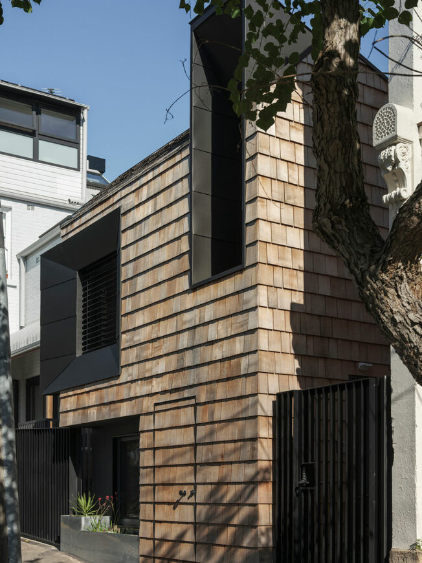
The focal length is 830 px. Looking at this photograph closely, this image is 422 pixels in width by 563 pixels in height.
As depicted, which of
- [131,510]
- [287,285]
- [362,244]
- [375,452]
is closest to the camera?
[362,244]

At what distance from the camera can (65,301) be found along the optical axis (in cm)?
1588

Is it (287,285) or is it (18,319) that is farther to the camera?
(18,319)

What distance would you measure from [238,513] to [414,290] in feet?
22.2

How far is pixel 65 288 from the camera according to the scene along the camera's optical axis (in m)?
16.0

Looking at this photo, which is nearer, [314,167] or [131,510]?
[314,167]

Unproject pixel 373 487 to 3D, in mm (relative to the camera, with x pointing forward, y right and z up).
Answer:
(8440, 1642, -2087)

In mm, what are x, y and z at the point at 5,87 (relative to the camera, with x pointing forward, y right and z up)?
(24755, -6085, 5758)

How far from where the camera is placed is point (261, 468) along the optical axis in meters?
9.93

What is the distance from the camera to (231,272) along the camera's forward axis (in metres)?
10.8

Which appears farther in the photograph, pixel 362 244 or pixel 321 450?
pixel 321 450

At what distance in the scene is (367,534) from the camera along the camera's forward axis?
847 cm

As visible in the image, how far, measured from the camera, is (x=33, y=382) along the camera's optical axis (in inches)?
909

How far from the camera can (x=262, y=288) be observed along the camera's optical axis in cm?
1037

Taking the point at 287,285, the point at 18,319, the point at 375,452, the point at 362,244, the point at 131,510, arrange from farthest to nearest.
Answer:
the point at 18,319 → the point at 131,510 → the point at 287,285 → the point at 375,452 → the point at 362,244

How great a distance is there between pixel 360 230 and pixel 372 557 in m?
4.98

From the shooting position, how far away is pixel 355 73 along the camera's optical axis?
15.2ft

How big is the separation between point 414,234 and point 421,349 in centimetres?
56

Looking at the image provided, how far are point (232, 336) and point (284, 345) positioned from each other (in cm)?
71

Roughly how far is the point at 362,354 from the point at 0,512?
17.1ft

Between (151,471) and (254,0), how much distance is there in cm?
677

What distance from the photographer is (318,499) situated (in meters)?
9.27

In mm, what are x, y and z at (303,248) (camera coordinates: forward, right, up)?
(10956, 1210, 429)
